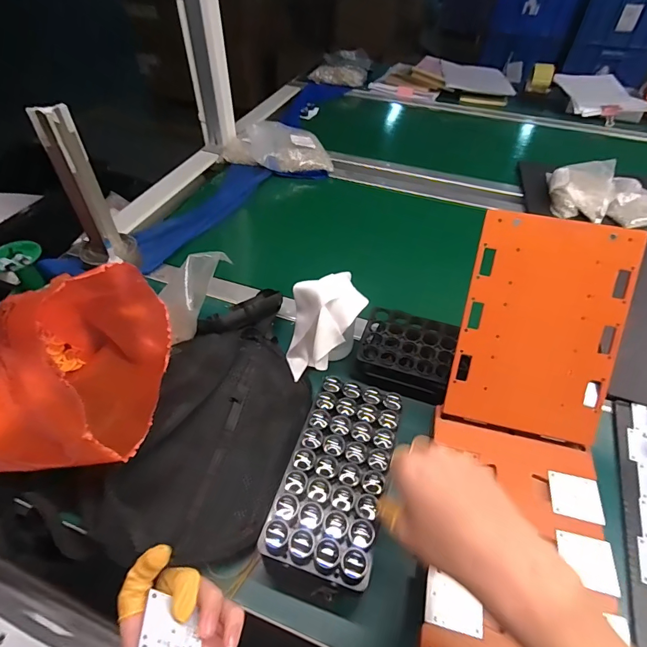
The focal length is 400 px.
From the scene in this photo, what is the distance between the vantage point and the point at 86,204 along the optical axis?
0.566m

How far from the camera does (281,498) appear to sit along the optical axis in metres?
0.364

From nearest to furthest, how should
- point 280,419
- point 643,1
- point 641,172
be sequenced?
point 280,419 → point 641,172 → point 643,1

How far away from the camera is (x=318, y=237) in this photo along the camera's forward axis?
3.048ft

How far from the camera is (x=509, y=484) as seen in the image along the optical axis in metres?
0.414

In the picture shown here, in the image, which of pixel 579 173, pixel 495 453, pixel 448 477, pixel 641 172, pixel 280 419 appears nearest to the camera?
pixel 448 477

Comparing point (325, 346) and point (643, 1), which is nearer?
point (325, 346)

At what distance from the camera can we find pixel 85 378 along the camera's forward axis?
46.1 cm

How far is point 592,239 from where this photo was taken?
0.411 metres

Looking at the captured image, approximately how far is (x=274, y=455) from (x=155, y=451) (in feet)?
0.423

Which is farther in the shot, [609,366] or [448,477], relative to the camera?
[609,366]

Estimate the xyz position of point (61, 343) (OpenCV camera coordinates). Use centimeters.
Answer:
(-35.8, 2.8, 54.0)

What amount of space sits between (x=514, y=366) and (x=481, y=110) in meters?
1.064

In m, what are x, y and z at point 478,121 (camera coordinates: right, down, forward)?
(0.468, -0.608, 1.192)

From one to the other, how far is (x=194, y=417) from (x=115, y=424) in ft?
0.281

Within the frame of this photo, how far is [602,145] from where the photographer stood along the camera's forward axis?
3.932 ft

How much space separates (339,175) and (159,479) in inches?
28.43

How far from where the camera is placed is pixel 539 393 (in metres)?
0.436

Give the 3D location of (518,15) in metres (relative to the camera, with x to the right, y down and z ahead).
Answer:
(0.969, -1.528, 1.964)

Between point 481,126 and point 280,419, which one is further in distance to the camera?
point 481,126

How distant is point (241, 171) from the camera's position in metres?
0.902

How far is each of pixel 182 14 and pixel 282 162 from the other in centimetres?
35.0

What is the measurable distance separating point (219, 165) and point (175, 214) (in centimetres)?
21.5
